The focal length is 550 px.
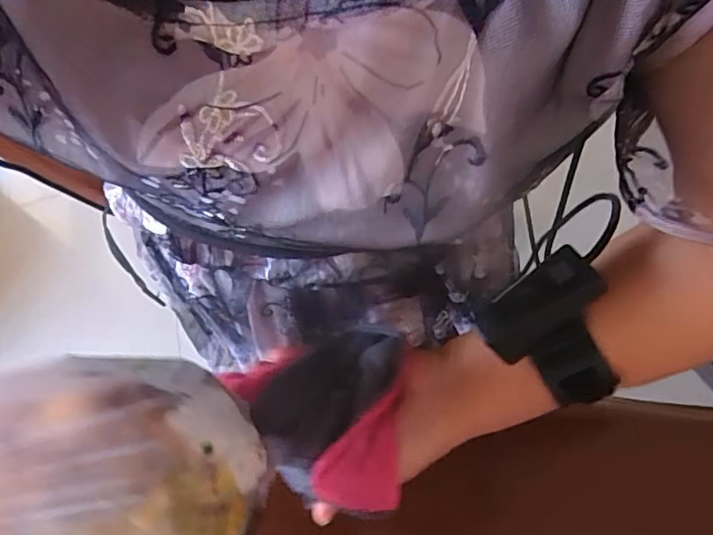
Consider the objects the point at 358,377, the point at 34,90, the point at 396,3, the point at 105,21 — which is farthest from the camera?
the point at 358,377

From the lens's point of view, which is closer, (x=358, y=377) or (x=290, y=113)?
(x=290, y=113)

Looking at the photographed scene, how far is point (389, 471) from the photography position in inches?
12.84

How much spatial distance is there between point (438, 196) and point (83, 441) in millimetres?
159

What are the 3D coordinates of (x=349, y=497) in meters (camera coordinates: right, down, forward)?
(-0.004, 0.140, 0.337)

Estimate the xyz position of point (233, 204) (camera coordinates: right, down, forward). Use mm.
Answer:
(-51, -26, 228)

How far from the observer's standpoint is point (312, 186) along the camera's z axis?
0.700ft

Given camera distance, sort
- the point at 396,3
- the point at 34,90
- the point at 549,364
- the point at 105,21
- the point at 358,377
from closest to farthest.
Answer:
the point at 396,3 → the point at 105,21 → the point at 34,90 → the point at 549,364 → the point at 358,377

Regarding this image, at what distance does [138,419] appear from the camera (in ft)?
0.735

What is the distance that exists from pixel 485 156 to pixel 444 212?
0.102ft

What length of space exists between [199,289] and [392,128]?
279 mm

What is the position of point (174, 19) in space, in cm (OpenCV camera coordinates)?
(-6.3, -8.6, 19.2)

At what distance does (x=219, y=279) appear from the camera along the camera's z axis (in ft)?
1.367

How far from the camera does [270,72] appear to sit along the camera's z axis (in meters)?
0.190

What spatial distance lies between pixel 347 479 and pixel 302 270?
0.131m

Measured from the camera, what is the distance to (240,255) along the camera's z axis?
344mm

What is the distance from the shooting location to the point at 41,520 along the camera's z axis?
0.567 ft

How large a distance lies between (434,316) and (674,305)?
0.207 metres

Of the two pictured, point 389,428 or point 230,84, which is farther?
point 389,428

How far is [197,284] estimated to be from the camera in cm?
42.6

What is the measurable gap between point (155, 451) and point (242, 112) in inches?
5.35

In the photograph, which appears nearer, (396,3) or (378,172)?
(396,3)

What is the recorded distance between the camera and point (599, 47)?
6.80 inches
